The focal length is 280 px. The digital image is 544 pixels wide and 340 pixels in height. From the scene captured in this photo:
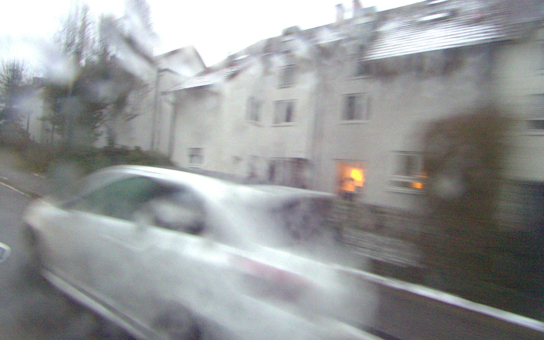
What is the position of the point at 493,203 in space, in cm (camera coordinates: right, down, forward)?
(357, 39, 452)

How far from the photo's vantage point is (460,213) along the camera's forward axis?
4.83m

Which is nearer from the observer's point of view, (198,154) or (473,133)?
(473,133)

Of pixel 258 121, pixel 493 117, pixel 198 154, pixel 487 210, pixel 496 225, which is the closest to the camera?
pixel 496 225

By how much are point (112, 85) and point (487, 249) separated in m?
13.0

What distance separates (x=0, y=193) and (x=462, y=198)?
11208 mm

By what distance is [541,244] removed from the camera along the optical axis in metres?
3.40

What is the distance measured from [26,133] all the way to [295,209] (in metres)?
26.6

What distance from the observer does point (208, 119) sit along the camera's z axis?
12399mm

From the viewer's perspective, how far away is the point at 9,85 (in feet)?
66.6

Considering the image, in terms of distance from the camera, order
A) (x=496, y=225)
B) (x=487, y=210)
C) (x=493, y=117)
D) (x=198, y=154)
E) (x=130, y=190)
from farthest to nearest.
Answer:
(x=198, y=154)
(x=487, y=210)
(x=493, y=117)
(x=496, y=225)
(x=130, y=190)

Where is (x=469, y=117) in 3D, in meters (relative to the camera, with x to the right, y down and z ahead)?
(2.95, -0.86, 4.20)

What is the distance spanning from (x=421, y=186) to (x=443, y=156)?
66cm

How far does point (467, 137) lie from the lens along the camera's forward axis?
4.19 m

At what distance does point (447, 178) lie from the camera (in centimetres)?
439

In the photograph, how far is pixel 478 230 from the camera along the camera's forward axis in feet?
12.7

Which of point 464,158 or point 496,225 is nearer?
point 496,225

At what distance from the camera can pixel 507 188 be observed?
171 inches

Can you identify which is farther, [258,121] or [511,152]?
[258,121]

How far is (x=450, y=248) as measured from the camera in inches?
158

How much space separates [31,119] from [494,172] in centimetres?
3238

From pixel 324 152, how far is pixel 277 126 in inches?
118

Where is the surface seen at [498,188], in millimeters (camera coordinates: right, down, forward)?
(3514, 170, 4360)
